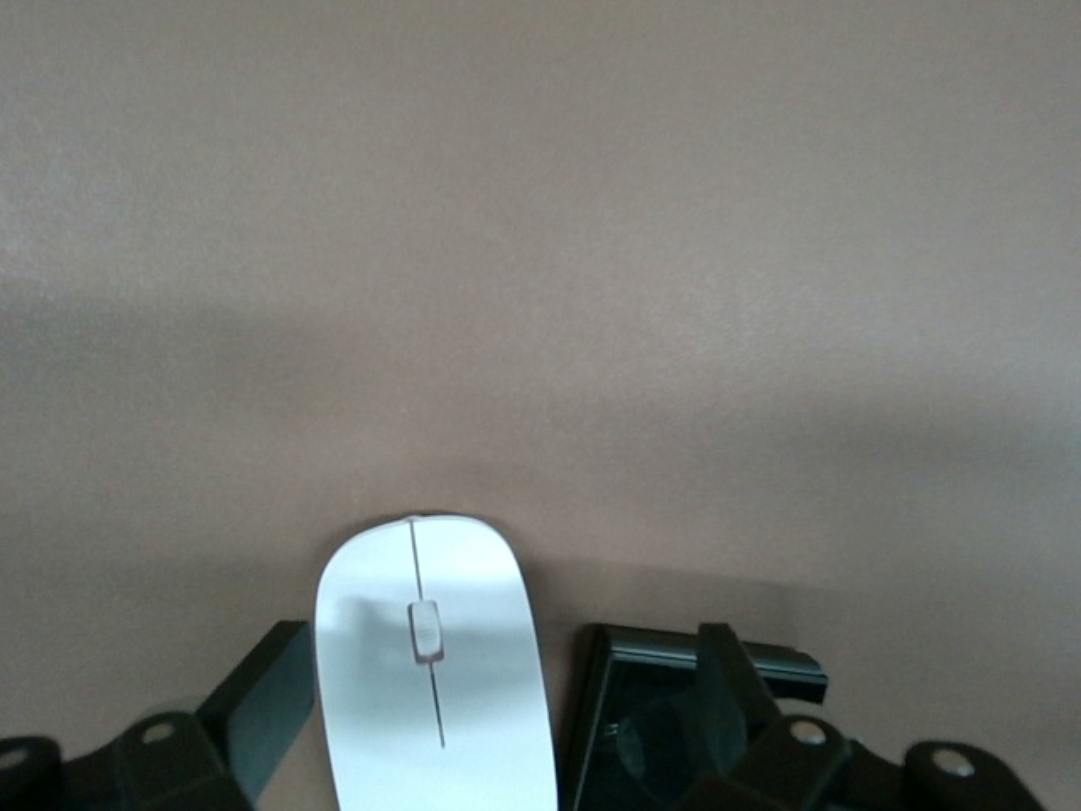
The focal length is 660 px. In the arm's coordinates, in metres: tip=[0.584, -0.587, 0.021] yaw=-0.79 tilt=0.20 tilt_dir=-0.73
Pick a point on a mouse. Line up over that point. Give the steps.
Mouse: at (433, 702)
Where the gripper would land: (502, 651)
Gap right in the image ≈ -0.018 m
Gap up in the image ≈ -0.011 m
Image right, in the arm's axes = (cos(yaw), sin(yaw)) = (cos(-0.79), sin(-0.79)) = (0.704, -0.710)
Image up, in the arm's axes = (-sin(yaw), cos(yaw)) = (0.710, 0.704)
Move = gap right · image right + gap up · image up = -0.018 · (0.704, -0.710) + (-0.011) · (0.710, 0.704) = (-0.020, 0.005) m
Goal = tip + move = (0.584, -0.587) + (-0.020, 0.005) = (0.564, -0.582) m
Length of the move = √((-0.020)² + 0.005²) = 0.021 m
Lined up to begin with (within 0.02 m)? 0.021 ≥ 0.02, so no
